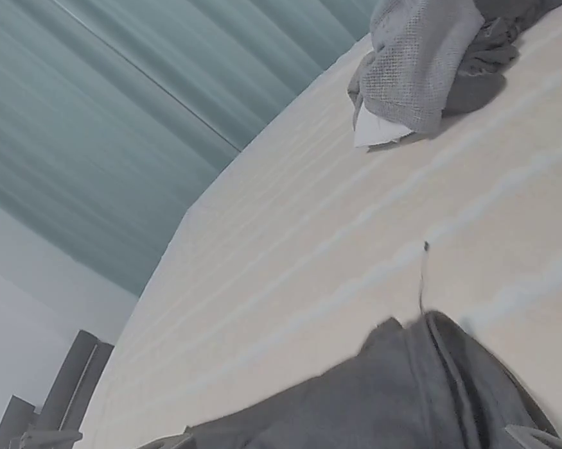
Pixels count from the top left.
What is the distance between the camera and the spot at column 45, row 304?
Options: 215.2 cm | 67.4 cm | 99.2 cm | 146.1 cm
215.2 cm
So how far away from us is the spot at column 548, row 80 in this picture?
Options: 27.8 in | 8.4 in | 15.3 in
8.4 in
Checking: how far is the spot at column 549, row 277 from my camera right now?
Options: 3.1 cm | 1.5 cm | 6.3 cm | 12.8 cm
12.8 cm
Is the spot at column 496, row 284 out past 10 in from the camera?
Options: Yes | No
No
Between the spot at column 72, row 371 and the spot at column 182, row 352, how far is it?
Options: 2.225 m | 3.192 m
2.225 m
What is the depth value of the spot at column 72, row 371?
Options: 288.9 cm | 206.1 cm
206.1 cm
